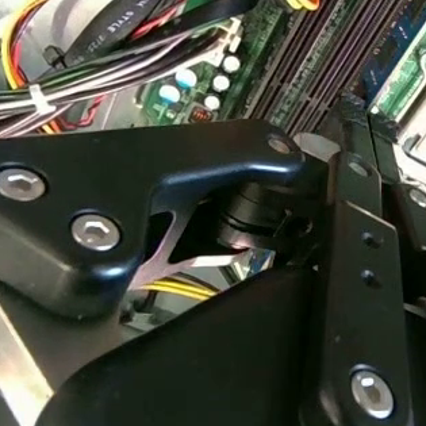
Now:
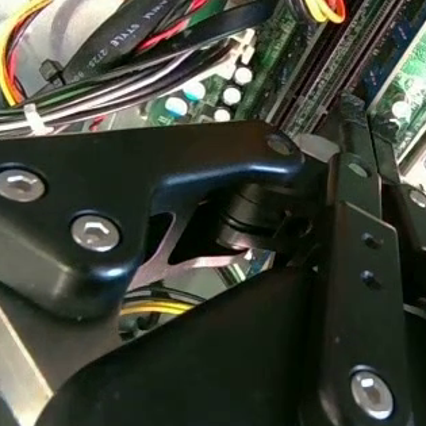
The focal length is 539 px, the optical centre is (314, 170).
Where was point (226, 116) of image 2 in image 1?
[216, 103]
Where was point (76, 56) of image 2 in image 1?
[76, 42]
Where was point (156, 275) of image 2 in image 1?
on the gripper
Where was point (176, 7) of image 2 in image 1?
out of view
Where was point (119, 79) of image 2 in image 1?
[117, 61]
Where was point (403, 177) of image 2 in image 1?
hidden
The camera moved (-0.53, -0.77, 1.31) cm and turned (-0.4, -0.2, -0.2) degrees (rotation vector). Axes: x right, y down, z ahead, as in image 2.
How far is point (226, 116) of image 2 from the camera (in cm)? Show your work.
Match in image 1: (216, 103)
Lens distortion: small
With the camera's turn undone = (216, 103) rotated by (0.4, 0.2, 0.2) degrees = (218, 99)
Disparity in y = 99 - 116 = -17 px
Pixels from centre = 99 - 170 = -71 px
Depth = (focal length * move down - pixels from centre * move ahead) / disparity = (539 * (-0.77) - (-71) * 1.31) / (-17) = (-415.03 - (-93.01)) / (-17) = -322.02 / (-17) = 18.9 cm
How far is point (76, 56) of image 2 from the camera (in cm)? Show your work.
Match in image 1: (76, 42)
Lens distortion: small
With the camera's turn undone = (76, 42) rotated by (0.4, 0.2, 0.2) degrees = (78, 37)
Disparity in y = 37 - 56 = -19 px
Pixels from centre = 37 - 170 = -133 px
Depth = (focal length * move down - pixels from centre * move ahead) / disparity = (539 * (-0.77) - (-133) * 1.31) / (-19) = (-415.03 - (-174.23)) / (-19) = -240.8 / (-19) = 12.7 cm
